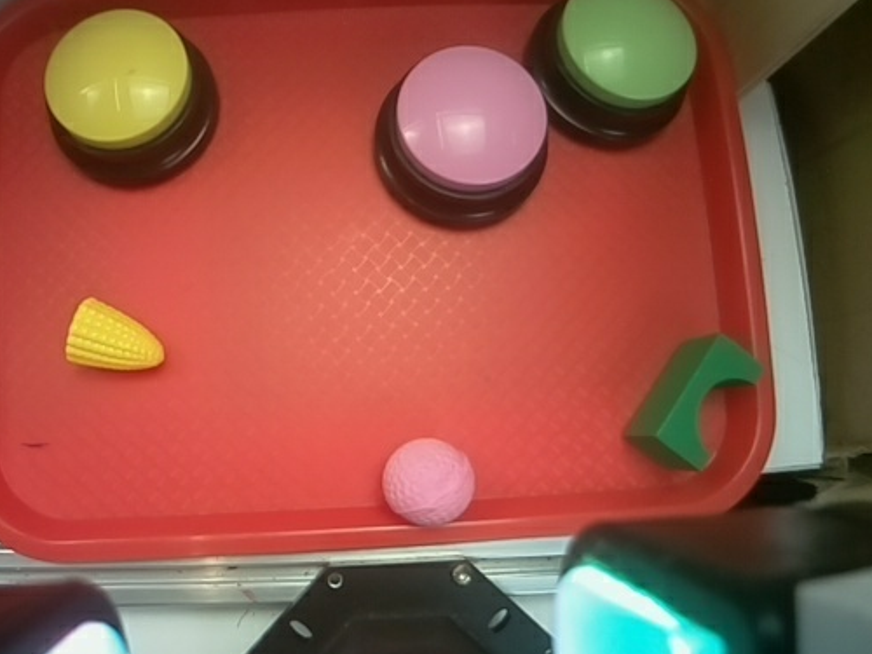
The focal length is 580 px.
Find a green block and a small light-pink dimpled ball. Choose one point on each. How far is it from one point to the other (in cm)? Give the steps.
Green block: pixel (691, 401), depth ≈ 25.7 cm
Small light-pink dimpled ball: pixel (428, 478), depth ≈ 24.9 cm
Gap across the image ≈ 12.7 cm
Depth gap = 25.7 - 24.9 = 0.8 cm
Total distance = √(gap across the image² + depth gap²) = √(12.7² + 0.8²) = 12.7 cm
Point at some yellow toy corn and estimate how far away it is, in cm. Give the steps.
Position in the image: (110, 337)
Opposite edges: (70, 328), (165, 351)
Apparent size = √((165 - 70)² + (351 - 328)²) = 98 px
Real size ≈ 4.3 cm
Distance = focal length · real size / apparent size = 580 · 4.3 / 98 = 25.4 cm
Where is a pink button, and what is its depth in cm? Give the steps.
Position in the image: (471, 119)
Opposite edges: (395, 118), (546, 118)
Apparent size = 546 - 395 = 151 px
Real size ≈ 7.0 cm
Distance = focal length · real size / apparent size = 580 · 7.0 / 151 = 26.9 cm
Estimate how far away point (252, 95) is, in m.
0.293
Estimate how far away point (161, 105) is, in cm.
26.1
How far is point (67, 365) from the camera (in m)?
0.285
